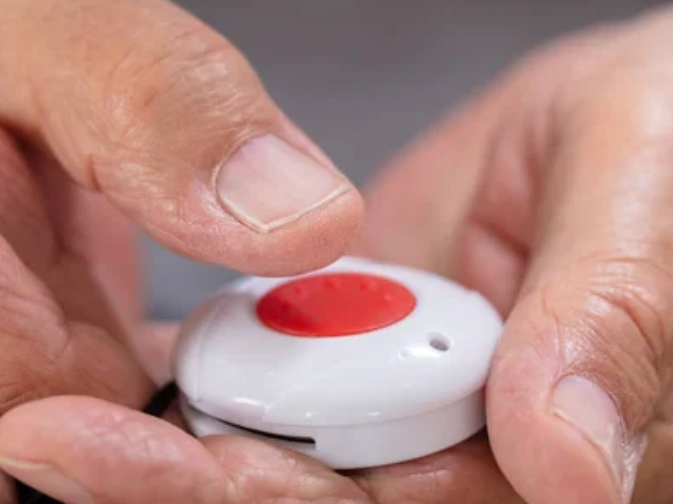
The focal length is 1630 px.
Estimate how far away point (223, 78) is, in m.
0.240
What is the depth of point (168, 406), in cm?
24.4
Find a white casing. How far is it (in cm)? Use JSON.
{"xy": [342, 371], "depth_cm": 22.5}
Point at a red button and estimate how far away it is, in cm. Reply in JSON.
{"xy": [335, 304], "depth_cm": 24.2}
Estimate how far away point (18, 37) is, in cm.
25.7
